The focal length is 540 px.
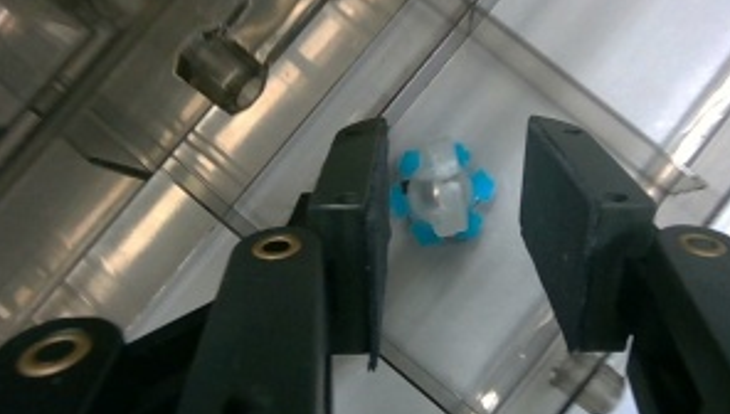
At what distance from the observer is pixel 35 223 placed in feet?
0.29

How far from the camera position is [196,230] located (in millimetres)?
141

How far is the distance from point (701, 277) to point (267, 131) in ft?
0.35

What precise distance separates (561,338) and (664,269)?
0.209 feet

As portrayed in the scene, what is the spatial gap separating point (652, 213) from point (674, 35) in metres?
0.08

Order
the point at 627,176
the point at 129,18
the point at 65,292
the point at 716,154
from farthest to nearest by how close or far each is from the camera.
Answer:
the point at 65,292 > the point at 716,154 > the point at 627,176 > the point at 129,18

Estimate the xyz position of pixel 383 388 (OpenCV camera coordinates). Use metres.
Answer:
(0.005, 0.044, 0.131)

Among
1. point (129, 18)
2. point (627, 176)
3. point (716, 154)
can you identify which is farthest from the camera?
point (716, 154)

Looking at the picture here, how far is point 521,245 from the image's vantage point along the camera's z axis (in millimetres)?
130

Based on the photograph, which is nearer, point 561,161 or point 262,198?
point 561,161

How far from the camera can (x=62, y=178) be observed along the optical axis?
8.5 centimetres

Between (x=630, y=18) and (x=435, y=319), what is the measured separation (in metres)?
0.09

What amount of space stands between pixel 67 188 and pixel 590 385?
0.340 ft

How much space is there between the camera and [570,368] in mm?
113

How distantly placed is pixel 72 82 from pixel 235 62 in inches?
0.88

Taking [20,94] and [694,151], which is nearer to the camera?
[20,94]

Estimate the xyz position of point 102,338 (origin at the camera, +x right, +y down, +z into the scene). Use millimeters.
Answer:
(-30, 15, 65)

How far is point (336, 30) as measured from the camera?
0.14m

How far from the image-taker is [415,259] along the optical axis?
0.436 feet

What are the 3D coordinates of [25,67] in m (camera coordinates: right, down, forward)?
(-0.040, -0.016, 0.066)

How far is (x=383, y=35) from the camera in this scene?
0.458 feet

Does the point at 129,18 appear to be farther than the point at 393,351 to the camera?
No

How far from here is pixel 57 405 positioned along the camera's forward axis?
56 mm
